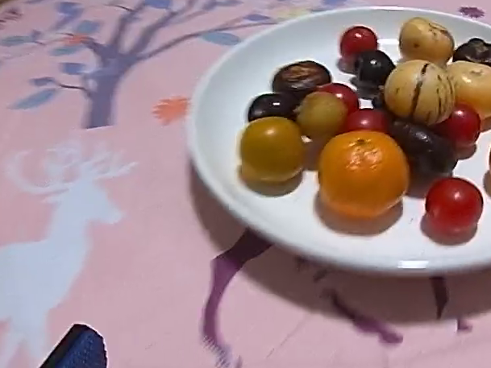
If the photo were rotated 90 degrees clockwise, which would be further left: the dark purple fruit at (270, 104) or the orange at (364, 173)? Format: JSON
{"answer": "the orange"}
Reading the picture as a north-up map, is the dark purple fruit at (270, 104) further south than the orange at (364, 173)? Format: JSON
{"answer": "no"}
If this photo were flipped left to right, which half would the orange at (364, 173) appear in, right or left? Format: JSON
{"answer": "left"}
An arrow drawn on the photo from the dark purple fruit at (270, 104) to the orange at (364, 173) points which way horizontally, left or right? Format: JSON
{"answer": "right"}
